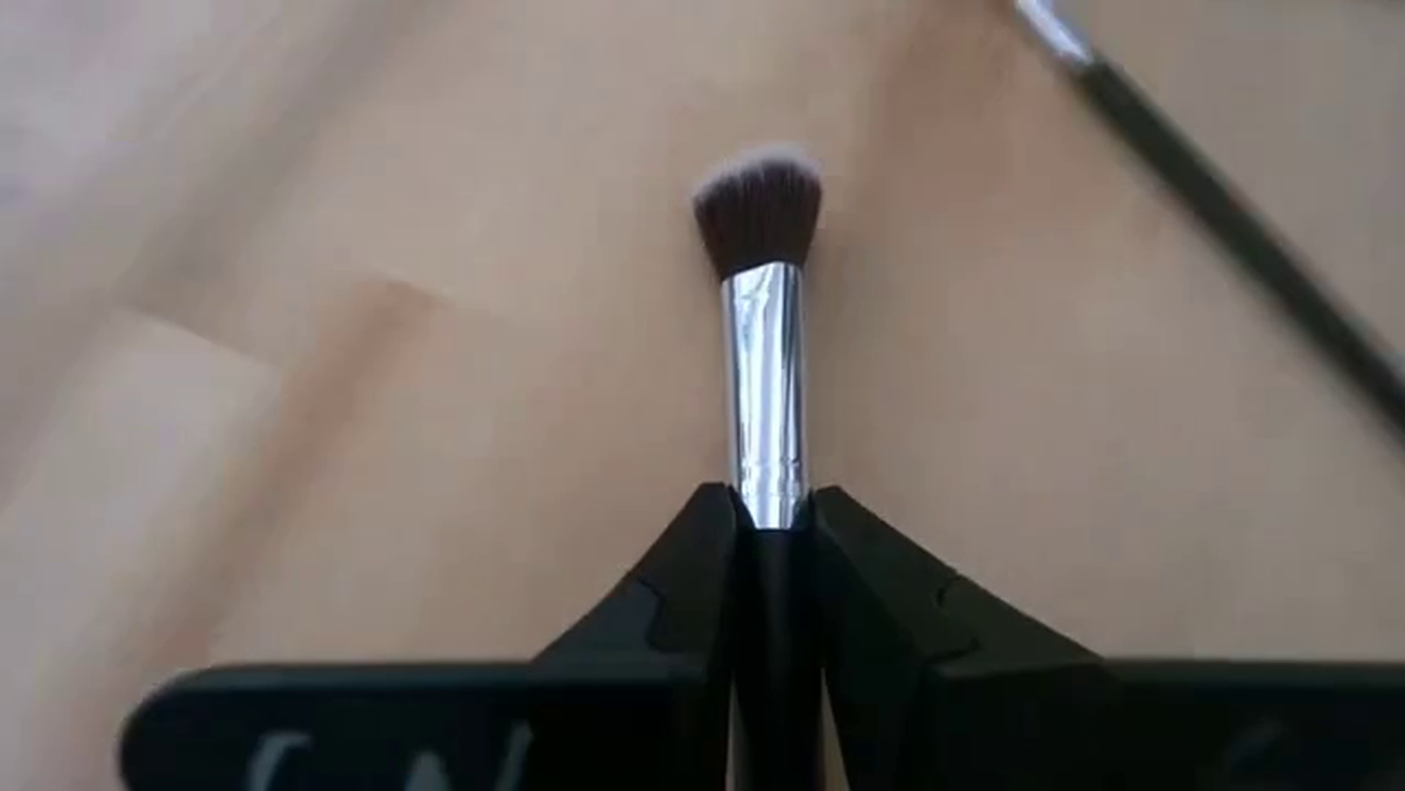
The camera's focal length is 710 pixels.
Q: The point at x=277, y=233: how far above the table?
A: 0.000 metres
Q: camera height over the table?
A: 0.116 metres
